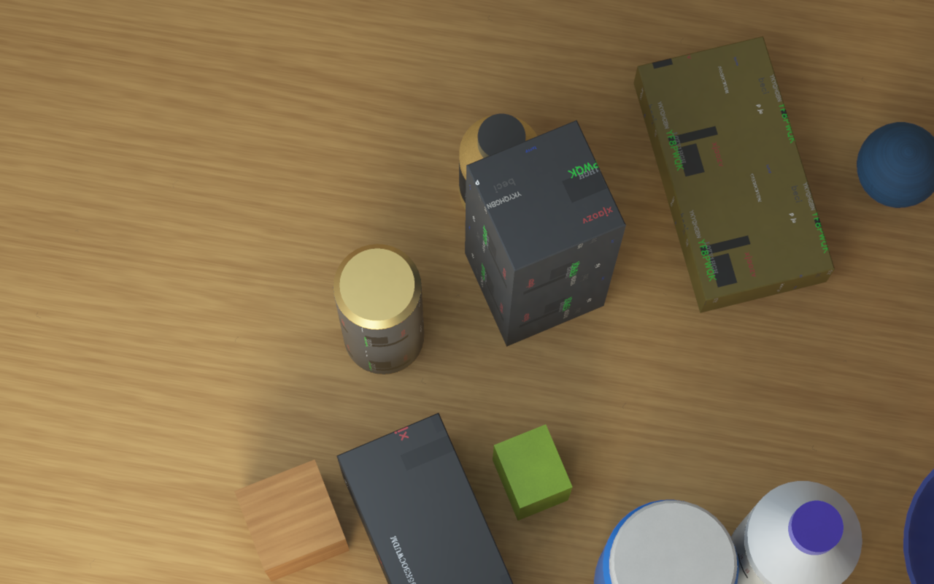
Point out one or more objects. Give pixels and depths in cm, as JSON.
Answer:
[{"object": "bottle", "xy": [798, 537], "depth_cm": 123.0}, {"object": "box", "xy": [732, 174], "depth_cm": 140.7}]

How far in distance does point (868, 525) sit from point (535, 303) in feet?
0.873

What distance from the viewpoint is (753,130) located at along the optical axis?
55.70 inches

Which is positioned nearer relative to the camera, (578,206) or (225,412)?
(578,206)

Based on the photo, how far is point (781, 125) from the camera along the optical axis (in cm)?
141.6

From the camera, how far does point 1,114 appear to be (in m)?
1.451

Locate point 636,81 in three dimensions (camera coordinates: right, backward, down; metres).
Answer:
(0.115, -1.444, -0.142)

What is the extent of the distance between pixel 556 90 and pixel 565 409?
8.71 inches

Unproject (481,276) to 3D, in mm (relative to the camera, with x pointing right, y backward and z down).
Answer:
(10, -1387, -10)

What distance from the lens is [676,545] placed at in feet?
4.161

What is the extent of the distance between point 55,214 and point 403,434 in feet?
0.976

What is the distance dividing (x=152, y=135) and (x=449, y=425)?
28.3 centimetres

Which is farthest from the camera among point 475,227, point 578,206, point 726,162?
point 726,162

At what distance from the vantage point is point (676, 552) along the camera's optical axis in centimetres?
126.7

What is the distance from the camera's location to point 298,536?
4.349 ft

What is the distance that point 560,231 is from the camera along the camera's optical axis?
4.047ft

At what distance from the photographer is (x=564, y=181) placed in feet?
4.072

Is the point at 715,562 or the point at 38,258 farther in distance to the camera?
the point at 38,258
